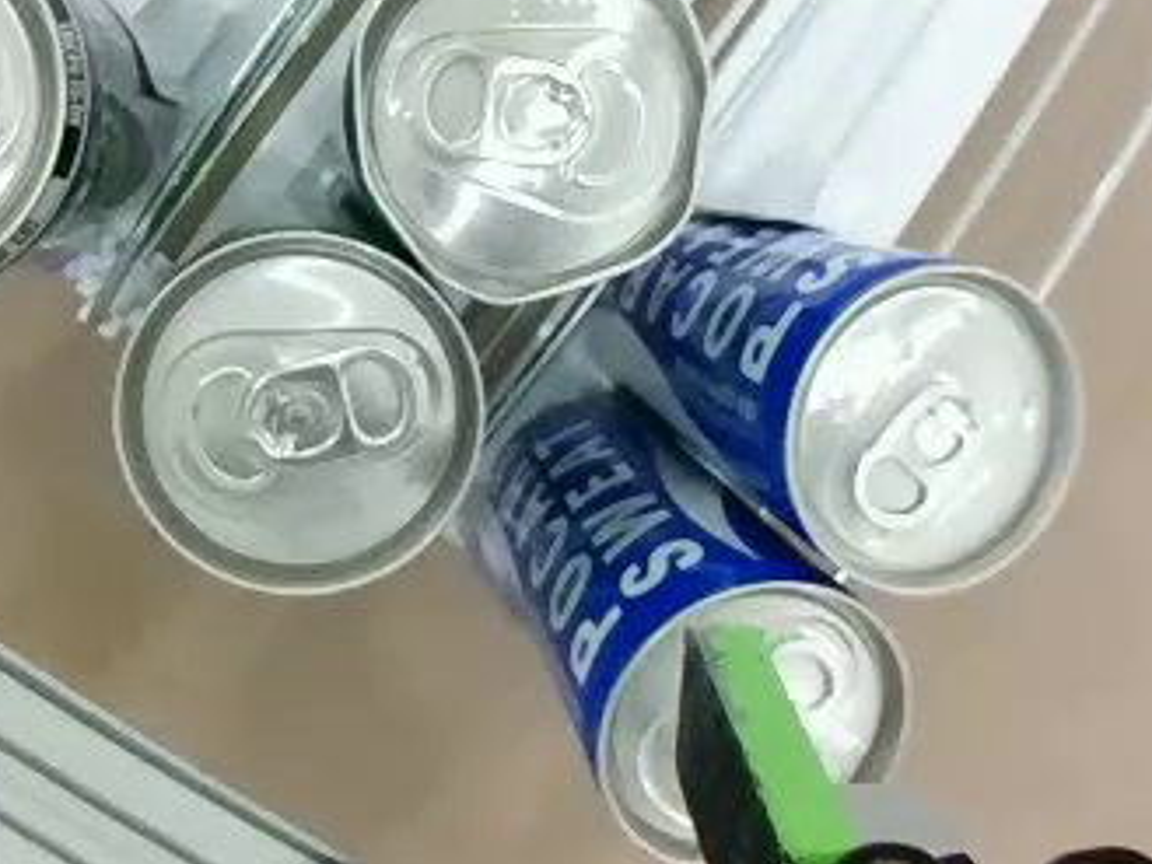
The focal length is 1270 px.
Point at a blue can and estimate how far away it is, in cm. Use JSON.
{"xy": [607, 533], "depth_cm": 22.1}
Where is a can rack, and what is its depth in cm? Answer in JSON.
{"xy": [257, 82], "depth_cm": 29.4}
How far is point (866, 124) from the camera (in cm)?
31.0
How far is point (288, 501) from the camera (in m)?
0.17
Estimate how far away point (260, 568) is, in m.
0.17
